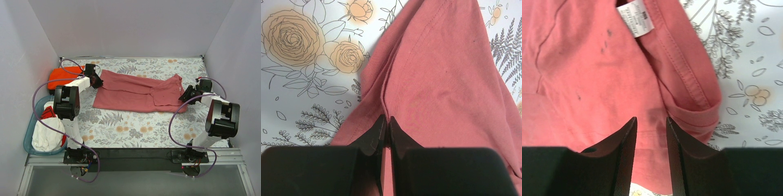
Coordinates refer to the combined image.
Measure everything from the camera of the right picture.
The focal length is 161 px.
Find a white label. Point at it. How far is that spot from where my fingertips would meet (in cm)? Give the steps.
Where the fingertips would meet: pixel (651, 120), depth: about 14.9 cm
White label: pixel (636, 18), depth: about 12.6 cm
Forward = object depth - fingertip depth = 12.6 - 14.9 = -2.3 cm
Right of the fingertips: about -1.1 cm
Down from the fingertips: about -8.4 cm
Straight-line distance = sqrt(forward^2 + right^2 + down^2) = sqrt((-2.3)^2 + (-1.1)^2 + (-8.4)^2) = 8.8 cm
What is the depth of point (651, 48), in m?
0.14
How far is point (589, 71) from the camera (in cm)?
18.5
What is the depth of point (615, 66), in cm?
16.2
